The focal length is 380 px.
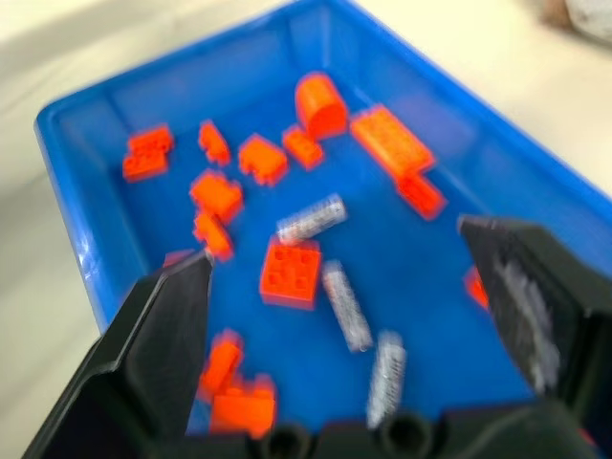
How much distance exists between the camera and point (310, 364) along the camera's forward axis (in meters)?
0.20

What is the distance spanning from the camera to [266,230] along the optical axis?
0.24 meters

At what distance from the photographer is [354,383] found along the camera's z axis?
19.3 centimetres

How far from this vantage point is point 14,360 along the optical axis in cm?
20.3

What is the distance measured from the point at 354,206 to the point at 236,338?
0.11 m

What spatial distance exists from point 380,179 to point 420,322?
0.324ft

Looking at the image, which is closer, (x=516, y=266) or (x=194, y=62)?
(x=516, y=266)

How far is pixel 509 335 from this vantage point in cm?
7.9

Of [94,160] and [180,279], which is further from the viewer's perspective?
[94,160]

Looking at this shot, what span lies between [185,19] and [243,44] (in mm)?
131

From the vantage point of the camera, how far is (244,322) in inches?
8.10

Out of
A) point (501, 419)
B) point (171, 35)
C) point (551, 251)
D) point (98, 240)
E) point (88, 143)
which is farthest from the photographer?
point (171, 35)

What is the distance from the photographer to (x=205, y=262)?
10.3 centimetres

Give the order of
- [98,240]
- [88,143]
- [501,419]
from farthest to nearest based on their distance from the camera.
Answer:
[88,143]
[98,240]
[501,419]

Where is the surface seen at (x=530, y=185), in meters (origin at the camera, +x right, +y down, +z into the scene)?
(0.125, -0.023, 0.203)

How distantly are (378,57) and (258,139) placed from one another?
102mm

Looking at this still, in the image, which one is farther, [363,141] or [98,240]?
[363,141]

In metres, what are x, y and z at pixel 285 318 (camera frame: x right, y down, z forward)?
(-0.008, 0.049, 0.208)

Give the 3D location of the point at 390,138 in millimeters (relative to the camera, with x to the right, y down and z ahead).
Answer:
(62, -63, 261)

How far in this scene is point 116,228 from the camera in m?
0.22

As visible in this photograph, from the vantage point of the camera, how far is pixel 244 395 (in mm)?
187

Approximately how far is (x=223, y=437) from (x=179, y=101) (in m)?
0.27

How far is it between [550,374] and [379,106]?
0.812ft
